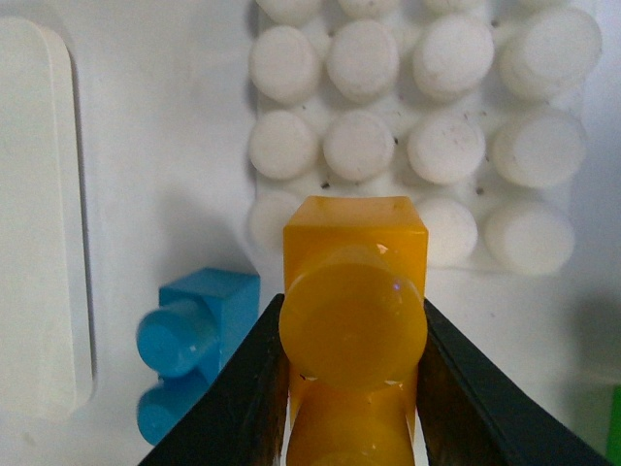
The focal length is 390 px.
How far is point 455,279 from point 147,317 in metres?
0.13

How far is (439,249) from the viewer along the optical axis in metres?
0.15

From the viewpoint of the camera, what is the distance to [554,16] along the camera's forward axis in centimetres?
12.4

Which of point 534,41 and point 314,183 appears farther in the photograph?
point 314,183

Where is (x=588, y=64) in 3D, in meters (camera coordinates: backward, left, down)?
(-0.123, -0.089, -0.056)

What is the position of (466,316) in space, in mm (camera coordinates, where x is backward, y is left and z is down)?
(-177, -71, 36)

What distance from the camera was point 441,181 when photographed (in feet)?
0.47

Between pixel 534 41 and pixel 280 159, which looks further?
pixel 280 159

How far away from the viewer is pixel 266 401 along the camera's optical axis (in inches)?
2.62

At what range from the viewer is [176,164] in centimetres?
20.5

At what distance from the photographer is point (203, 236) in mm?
204

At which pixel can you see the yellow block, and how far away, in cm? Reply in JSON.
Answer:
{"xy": [354, 292], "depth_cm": 6.9}

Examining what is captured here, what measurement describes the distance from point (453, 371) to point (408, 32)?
0.432ft

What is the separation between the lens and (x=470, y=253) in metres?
0.16

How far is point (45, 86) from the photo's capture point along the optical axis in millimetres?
211

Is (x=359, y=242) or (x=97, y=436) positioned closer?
(x=359, y=242)

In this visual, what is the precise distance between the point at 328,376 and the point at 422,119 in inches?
4.55

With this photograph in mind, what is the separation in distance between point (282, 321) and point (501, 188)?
117 mm
